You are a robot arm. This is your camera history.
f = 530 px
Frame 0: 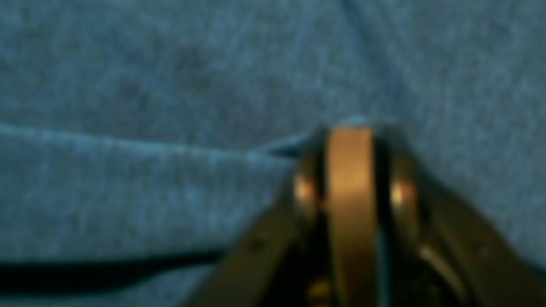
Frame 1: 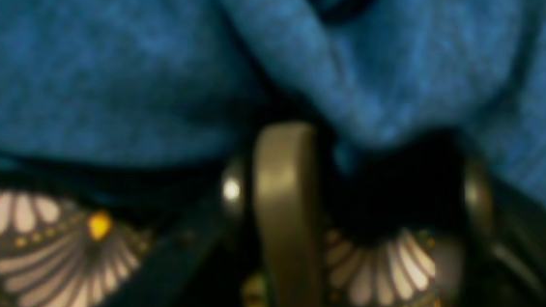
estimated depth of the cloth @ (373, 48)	10.3 cm
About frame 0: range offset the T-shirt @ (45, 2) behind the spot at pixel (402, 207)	9.6 cm
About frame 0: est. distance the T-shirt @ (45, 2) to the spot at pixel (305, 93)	8.4 cm
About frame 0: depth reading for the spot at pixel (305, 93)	17.7 cm
